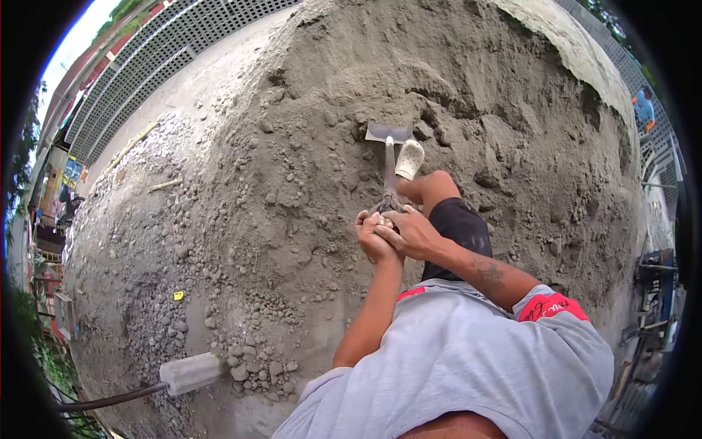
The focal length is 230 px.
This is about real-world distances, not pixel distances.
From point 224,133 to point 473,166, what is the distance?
1.578m

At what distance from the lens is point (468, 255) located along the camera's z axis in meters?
0.358

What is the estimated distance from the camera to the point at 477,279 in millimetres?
344

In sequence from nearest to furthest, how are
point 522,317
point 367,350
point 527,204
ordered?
point 522,317, point 367,350, point 527,204

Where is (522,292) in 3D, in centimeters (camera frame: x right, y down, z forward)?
(29.3, 10.2, 28.7)

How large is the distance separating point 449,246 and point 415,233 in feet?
0.218

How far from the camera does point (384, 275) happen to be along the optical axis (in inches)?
15.72

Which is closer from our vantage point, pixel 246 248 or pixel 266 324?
pixel 246 248

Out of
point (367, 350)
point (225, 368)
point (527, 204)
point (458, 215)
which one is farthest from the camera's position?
point (225, 368)

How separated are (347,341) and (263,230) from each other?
95.7 centimetres

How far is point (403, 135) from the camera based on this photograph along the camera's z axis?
1.002 meters

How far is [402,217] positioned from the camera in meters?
0.409

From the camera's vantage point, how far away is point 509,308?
30.6 centimetres

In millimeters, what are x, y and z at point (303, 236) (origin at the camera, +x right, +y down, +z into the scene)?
(-270, 23, 1294)

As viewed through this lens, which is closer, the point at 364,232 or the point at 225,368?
the point at 364,232

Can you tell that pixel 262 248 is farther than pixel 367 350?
Yes

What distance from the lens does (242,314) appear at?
1414mm

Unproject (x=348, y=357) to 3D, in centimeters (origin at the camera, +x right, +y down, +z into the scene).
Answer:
(-0.2, 23.1, 36.8)

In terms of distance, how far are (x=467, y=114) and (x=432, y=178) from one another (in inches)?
32.43

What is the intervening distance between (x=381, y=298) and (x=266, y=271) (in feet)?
3.403

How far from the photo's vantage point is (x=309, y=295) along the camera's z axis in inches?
54.02

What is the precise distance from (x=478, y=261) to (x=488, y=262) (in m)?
0.019

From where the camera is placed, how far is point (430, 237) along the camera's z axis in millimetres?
388
